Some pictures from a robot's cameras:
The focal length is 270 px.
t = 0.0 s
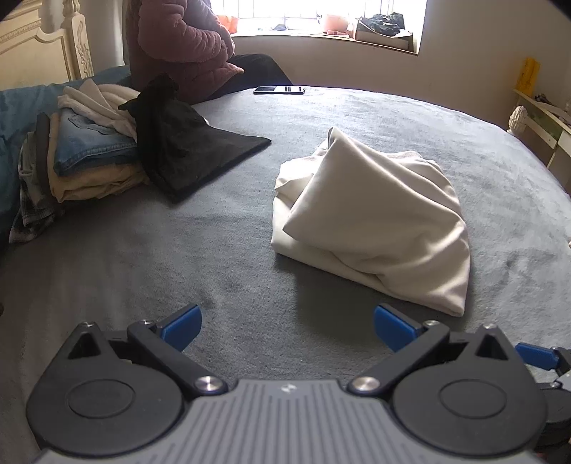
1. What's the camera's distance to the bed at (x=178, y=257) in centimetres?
36.0 centimetres
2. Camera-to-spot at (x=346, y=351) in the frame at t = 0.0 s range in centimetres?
26.7 centimetres
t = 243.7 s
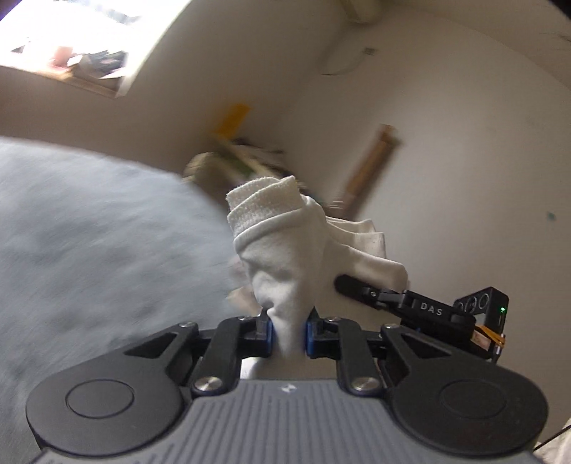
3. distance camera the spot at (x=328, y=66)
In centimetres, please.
188.6 centimetres
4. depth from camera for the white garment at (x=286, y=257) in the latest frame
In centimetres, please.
13.7 centimetres
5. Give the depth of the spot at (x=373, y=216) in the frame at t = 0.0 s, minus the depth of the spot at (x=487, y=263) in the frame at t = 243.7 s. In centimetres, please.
-100.6 centimetres
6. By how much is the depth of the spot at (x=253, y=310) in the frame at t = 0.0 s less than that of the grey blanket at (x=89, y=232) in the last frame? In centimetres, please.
17.0 centimetres
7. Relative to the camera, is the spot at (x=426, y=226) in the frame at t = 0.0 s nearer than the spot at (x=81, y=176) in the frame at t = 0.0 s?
yes
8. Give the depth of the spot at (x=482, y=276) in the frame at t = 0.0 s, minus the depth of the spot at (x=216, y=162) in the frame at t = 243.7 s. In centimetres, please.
-143.2 centimetres
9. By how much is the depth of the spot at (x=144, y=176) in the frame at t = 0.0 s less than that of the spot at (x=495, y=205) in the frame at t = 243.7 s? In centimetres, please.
81.6 centimetres
